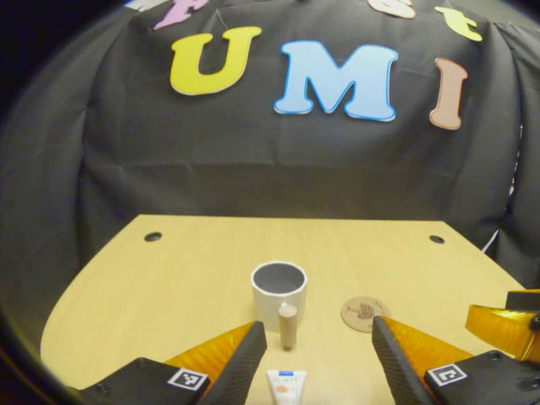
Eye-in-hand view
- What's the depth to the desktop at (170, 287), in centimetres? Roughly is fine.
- Approximately 43 cm.
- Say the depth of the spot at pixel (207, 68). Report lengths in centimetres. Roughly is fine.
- Approximately 66 cm.
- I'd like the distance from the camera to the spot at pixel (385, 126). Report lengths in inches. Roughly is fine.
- Approximately 26 in.
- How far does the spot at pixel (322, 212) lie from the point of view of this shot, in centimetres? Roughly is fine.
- Approximately 79 cm.
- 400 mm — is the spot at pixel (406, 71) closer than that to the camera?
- No.
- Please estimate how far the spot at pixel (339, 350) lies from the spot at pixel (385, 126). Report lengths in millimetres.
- Approximately 743 mm.
